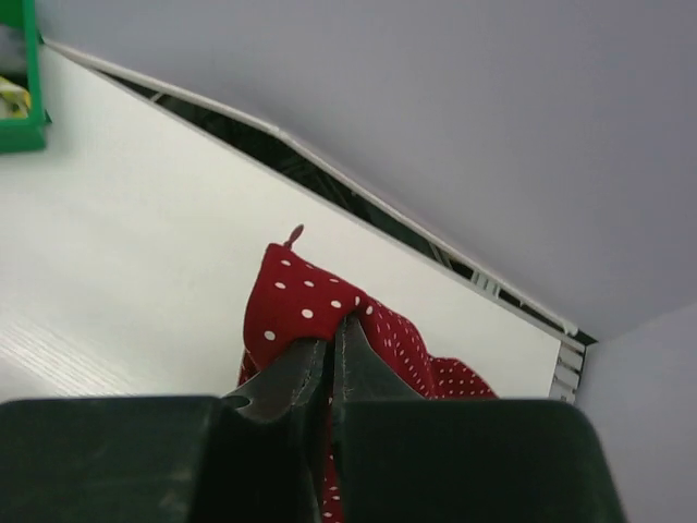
The surface at (276, 63) sits 0.526 m from the camera.
The surface at (350, 266) lies at roughly 0.567 m from the camera.
The z-distance from the camera to the surface at (584, 93) is 0.374 m.
As far as I can tell, the surface at (439, 39) is 0.404 m from the camera.
